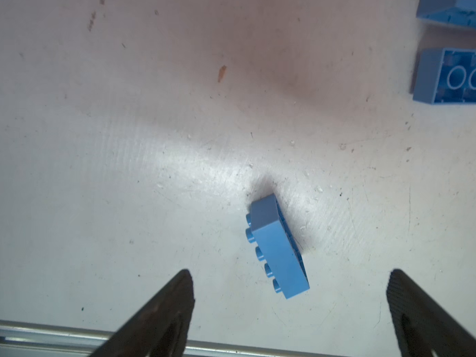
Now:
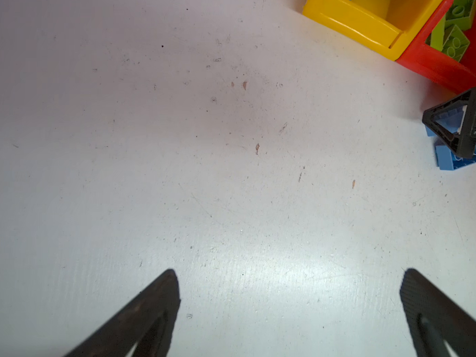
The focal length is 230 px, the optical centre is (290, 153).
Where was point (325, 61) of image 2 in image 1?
out of view
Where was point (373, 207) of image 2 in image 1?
[257, 130]
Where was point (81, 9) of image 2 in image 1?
out of view
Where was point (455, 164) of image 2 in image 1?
[443, 96]
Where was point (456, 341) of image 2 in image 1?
on the gripper
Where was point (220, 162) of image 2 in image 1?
out of view
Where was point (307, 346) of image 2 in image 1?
[109, 292]
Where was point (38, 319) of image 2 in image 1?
out of view
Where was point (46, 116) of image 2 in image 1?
out of view
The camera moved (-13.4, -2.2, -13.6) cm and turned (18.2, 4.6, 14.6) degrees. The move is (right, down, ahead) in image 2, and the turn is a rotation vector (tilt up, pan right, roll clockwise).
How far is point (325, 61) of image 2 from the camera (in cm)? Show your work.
Match in image 1: out of view, so can't triangulate
Depth by eye ≈ 27.0 cm
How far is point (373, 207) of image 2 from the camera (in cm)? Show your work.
Match in image 1: (257, 130)
Lens distortion: small
With the camera's turn undone = (257, 130) rotated by (-18.2, -4.6, -14.6) degrees = (241, 215)
Parallax in x = 241 − 373 = -132 px
Pixels from centre = 241 − 290 = -49 px
Depth = (focal length × move right − pixels from centre × move ahead) ÷ parallax = (230 × (-13.4) − (-49) × (-13.6)) ÷ (-132) = (-3082 − 666.4) ÷ (-132) = -3748.4 ÷ (-132) = 28.4 cm
